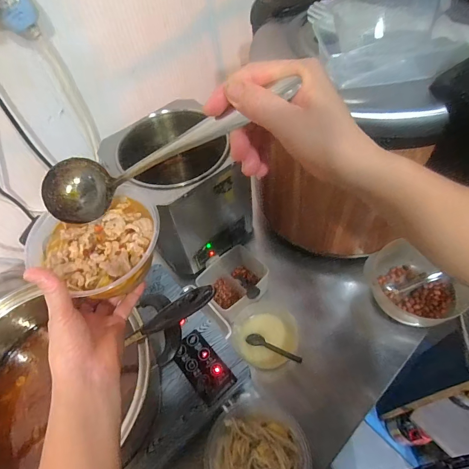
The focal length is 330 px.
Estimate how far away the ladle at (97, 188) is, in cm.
29.5
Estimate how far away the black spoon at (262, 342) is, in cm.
55.9
